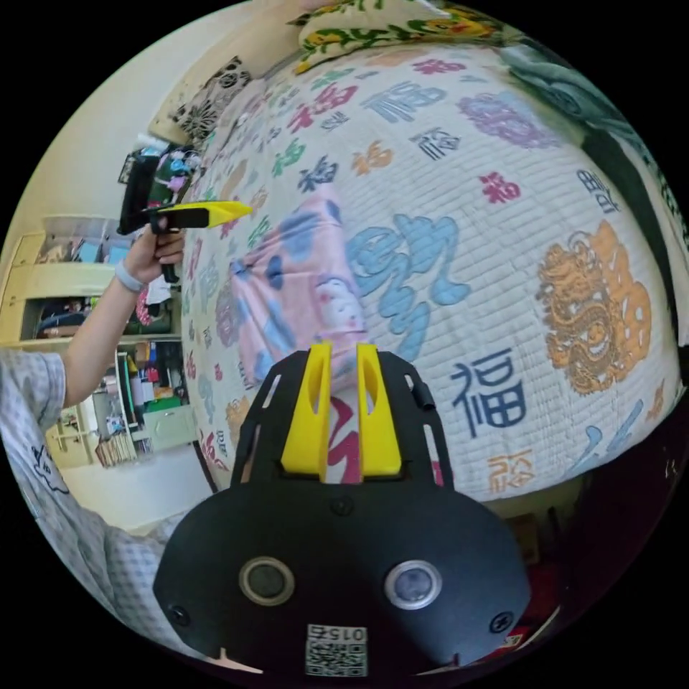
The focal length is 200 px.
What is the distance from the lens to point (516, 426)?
0.14m

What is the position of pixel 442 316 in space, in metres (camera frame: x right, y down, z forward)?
(0.092, -0.031, 0.179)

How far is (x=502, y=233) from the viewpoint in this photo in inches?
5.50

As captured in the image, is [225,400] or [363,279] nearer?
[363,279]

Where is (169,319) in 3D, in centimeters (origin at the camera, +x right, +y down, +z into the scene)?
(-186.9, -31.5, 164.0)

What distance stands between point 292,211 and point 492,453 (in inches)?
16.63

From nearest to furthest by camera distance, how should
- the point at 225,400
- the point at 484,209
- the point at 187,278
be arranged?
1. the point at 484,209
2. the point at 225,400
3. the point at 187,278

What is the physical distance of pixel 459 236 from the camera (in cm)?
16.4

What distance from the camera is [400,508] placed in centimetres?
4.3

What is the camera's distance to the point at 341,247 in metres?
0.23

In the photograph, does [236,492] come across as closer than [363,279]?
Yes

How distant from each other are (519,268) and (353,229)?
190 millimetres

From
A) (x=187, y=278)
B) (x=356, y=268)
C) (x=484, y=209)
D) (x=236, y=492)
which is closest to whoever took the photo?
(x=236, y=492)

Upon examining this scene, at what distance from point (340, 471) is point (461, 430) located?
0.562ft

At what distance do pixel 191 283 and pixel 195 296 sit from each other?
84 mm

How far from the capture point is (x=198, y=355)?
535mm

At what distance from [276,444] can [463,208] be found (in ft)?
0.81

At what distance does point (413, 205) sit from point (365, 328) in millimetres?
150

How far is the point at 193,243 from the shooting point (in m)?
0.59

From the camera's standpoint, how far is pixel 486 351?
0.527 ft

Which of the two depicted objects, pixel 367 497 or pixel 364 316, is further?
pixel 364 316

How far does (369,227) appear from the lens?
0.700 ft

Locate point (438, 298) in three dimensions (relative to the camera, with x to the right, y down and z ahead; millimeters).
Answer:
(89, -49, 179)
